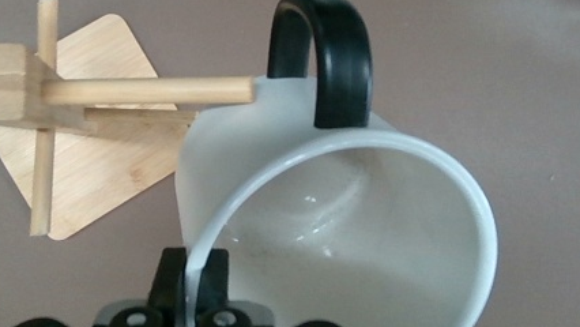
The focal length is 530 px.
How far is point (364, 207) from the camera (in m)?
0.223
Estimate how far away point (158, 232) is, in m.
0.505
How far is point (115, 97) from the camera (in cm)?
19.9
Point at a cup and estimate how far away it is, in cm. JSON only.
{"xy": [347, 221], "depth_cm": 22.6}
